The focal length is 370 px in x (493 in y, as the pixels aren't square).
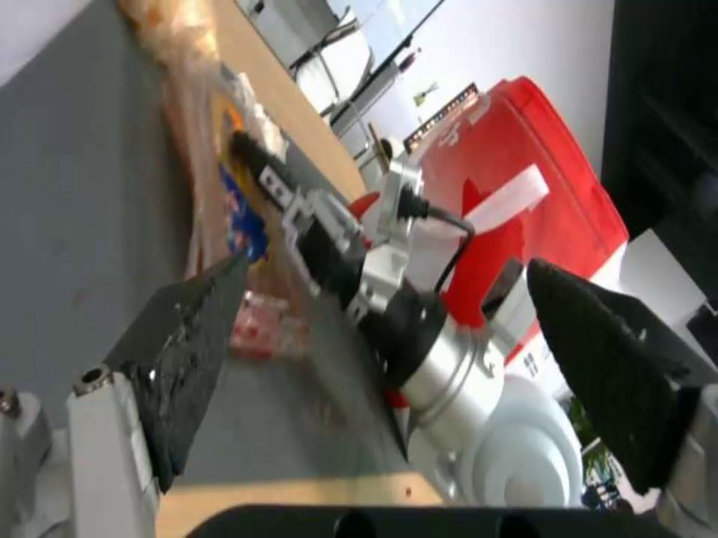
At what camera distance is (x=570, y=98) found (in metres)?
3.95

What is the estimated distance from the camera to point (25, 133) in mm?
183

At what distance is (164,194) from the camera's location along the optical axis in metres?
0.26

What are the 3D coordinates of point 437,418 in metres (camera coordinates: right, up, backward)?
(0.057, -0.080, -0.261)

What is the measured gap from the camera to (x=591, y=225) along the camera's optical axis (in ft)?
1.14

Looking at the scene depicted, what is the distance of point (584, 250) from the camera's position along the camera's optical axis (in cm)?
35.3

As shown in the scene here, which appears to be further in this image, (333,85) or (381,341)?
(333,85)

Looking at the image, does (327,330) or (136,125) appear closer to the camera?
(136,125)

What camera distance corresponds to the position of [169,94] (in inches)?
12.31

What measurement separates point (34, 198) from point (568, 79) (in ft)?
15.12

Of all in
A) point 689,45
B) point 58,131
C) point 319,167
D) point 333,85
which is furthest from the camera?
point 689,45

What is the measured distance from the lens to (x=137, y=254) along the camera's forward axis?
0.695 feet

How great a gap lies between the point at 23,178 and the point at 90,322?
0.202 feet

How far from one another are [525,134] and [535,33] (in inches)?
151.26

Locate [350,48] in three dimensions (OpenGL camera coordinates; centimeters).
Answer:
(-5.7, 115.7, -253.0)

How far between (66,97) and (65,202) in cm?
6.4

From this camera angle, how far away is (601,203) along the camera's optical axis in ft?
1.14

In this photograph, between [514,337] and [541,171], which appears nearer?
[514,337]

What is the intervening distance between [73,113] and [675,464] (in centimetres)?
29.3

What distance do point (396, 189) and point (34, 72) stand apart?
221mm

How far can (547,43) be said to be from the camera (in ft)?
11.74

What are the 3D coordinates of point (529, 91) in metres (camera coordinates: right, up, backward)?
(0.173, 0.136, -0.366)

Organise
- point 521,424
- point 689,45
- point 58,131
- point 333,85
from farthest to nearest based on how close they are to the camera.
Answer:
point 689,45, point 333,85, point 521,424, point 58,131
